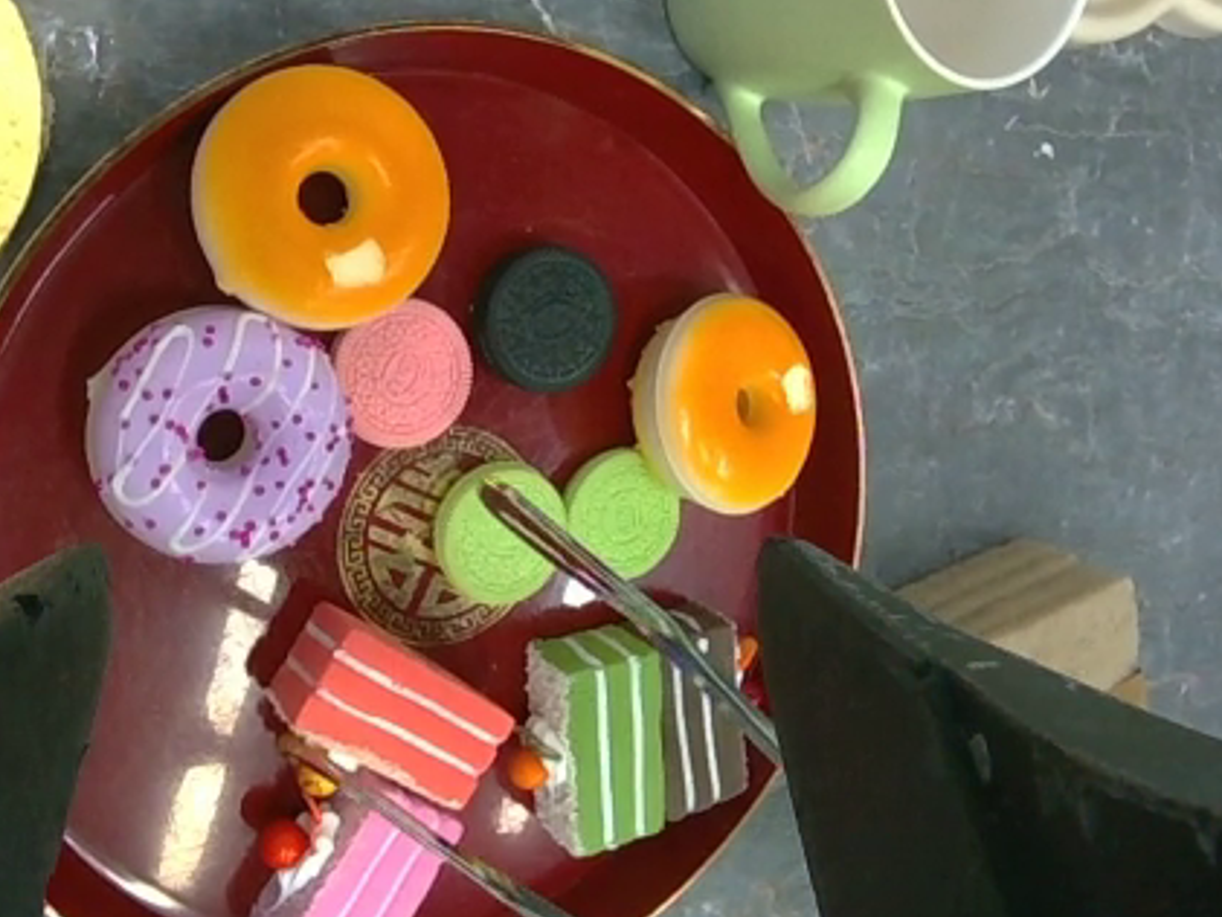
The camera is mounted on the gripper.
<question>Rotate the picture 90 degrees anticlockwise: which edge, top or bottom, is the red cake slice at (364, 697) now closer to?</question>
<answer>bottom</answer>
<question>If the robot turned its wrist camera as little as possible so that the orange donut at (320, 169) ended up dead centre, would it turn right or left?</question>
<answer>left</answer>
